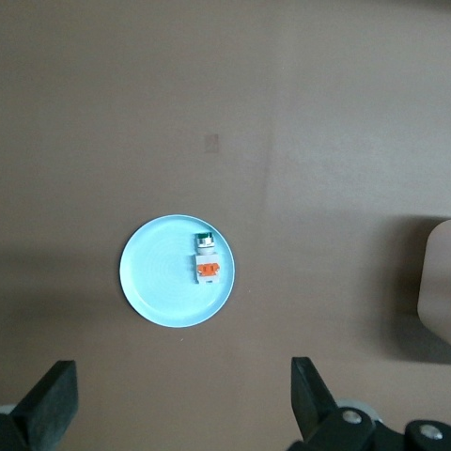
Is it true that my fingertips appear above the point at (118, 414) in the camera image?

Yes.

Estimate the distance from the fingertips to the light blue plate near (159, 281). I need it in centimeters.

44.0 cm, roughly.

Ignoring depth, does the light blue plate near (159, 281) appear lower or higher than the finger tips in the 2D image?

In the 2D image, the light blue plate near (159, 281) appears higher than the finger tips.

